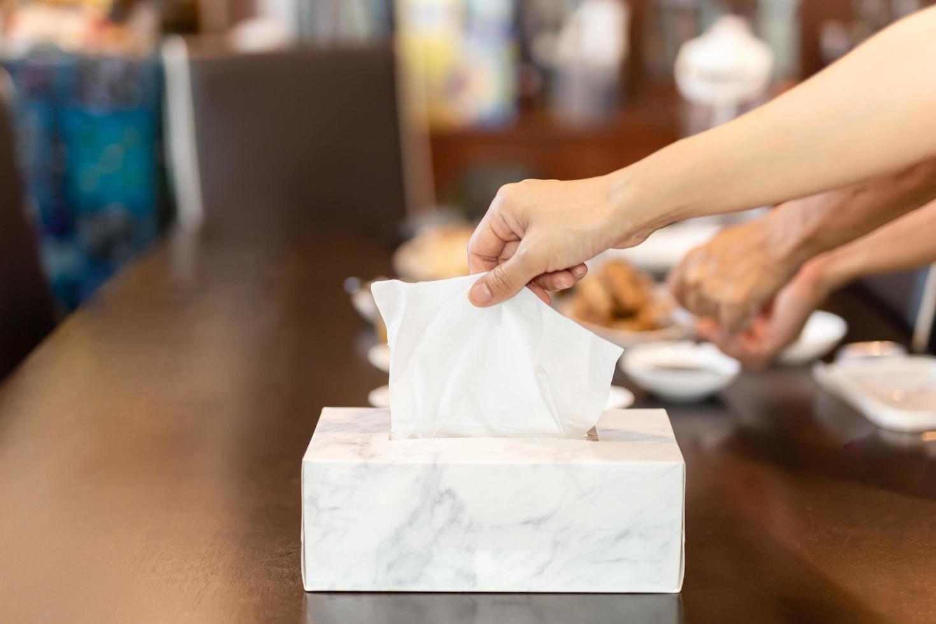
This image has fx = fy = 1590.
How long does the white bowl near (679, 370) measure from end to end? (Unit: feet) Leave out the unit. 0.4
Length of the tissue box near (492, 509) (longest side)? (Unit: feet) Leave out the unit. 0.9
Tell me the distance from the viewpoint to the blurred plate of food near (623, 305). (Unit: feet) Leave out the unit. 5.4
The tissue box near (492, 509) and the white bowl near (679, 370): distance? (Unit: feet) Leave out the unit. 1.3
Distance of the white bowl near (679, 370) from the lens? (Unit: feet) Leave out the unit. 4.8
